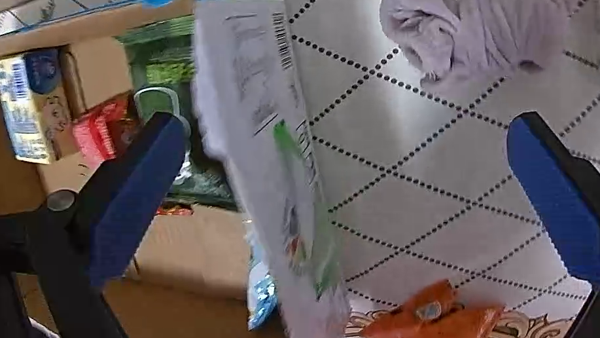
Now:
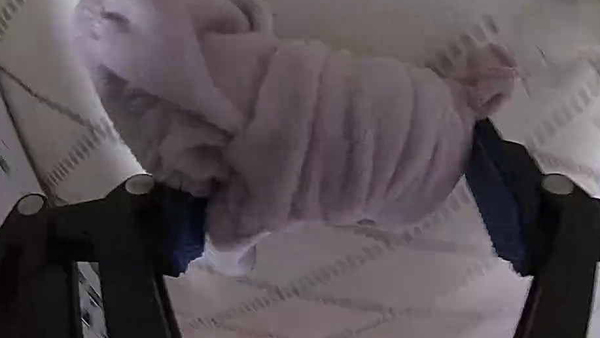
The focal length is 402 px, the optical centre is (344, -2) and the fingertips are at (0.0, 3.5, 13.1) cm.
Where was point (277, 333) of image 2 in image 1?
[448, 262]
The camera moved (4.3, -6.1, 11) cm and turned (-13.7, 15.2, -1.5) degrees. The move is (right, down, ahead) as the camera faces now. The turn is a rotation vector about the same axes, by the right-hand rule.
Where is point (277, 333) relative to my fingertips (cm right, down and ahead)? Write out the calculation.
Same point in image 1: (448, 262)
Lens distortion: too large to triangulate
Estimated depth ~ 16.9 cm
Right of the camera ~ -3.9 cm
Down from the camera ~ 19.3 cm
From the fingertips = (right, down, depth) - fingertips = (-3.9, 19.3, 16.9) - (0.0, 3.5, 13.1) = (-3.9, 15.8, 3.8) cm
Between the fingers? no
